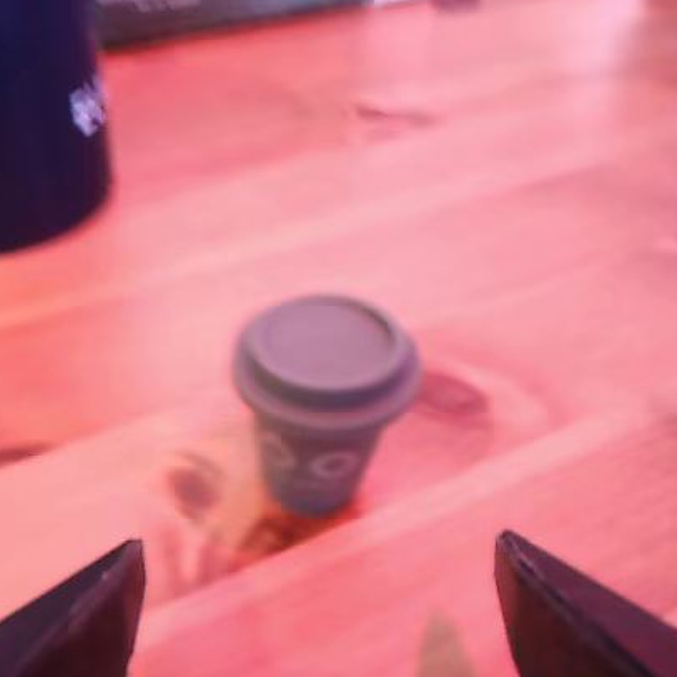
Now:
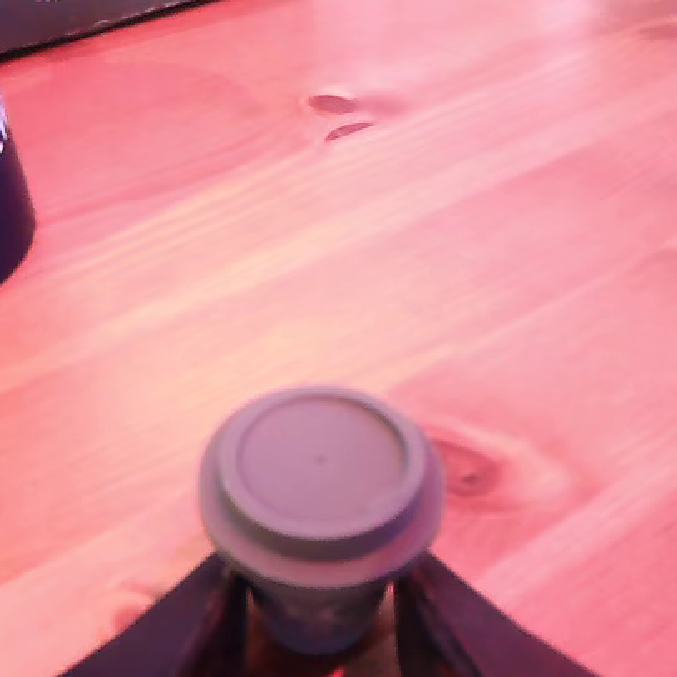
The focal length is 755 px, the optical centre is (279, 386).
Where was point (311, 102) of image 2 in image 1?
[356, 109]
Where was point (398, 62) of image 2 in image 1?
[435, 85]
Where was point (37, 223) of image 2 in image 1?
[118, 182]
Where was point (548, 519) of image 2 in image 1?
[524, 439]
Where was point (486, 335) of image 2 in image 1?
[488, 301]
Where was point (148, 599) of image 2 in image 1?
[194, 464]
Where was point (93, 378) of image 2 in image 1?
[156, 303]
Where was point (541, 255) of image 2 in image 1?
[543, 245]
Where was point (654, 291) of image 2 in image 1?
[637, 281]
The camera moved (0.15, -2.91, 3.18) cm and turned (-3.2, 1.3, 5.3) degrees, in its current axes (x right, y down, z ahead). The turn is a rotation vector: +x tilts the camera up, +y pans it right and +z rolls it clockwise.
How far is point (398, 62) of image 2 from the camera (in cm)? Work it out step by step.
Same point in image 1: (435, 85)
Lens distortion: small
Corrected for the turn = (435, 85) rotated by (3.2, -1.3, -5.3) degrees = (390, 24)
Disparity in y = 24 − 62 = -38 px
Pixels from centre = 24 − 386 = -362 px
Depth = (focal length × move down − pixels from centre × move ahead) ÷ disparity = (755 × (-2.91) − (-362) × 3.18) ÷ (-38) = (-2197.05 − (-1151.16)) ÷ (-38) = -1045.89 ÷ (-38) = 27.5 cm
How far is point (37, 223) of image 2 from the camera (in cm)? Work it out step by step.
Same point in image 1: (118, 182)
Lens distortion: small
Corrected for the turn = (118, 182) rotated by (3.2, -1.3, -5.3) degrees = (77, 152)
Disparity in y = 152 − 223 = -71 px
Pixels from centre = 152 − 386 = -234 px
Depth = (focal length × move down − pixels from centre × move ahead) ÷ disparity = (755 × (-2.91) − (-234) × 3.18) ÷ (-71) = (-2197.05 − (-744.12)) ÷ (-71) = -1452.93 ÷ (-71) = 20.5 cm
